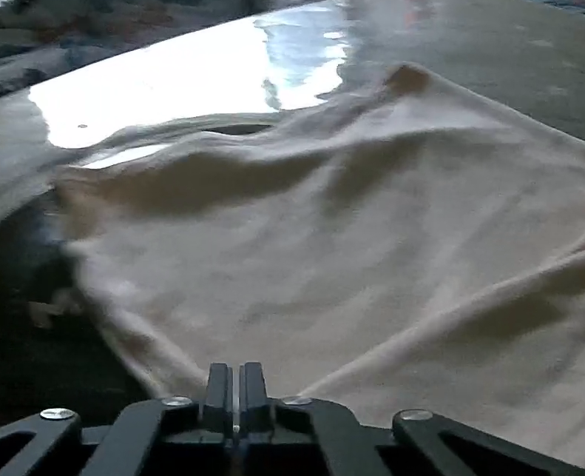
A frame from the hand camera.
Not the pixel distance, the real one: how far is the cream garment at pixel (380, 256) from the dark round inset at pixel (10, 330)?

17.4 centimeters

what is distance of the dark round inset at pixel (10, 330) to the camera

22.7 centimeters

Say which is nearer to the lens: the spot at (577, 323) or the spot at (18, 37).

The spot at (577, 323)

How far is the cream garment at pixel (380, 256) from where the picture was taken?

24.6 centimeters

What is the depth value of the spot at (491, 115)?

33.8 centimeters

Depth estimate for the spot at (241, 448), please.

11.0 centimeters

Out of the spot at (579, 163) and the spot at (271, 95), which is closer in?

The spot at (579, 163)

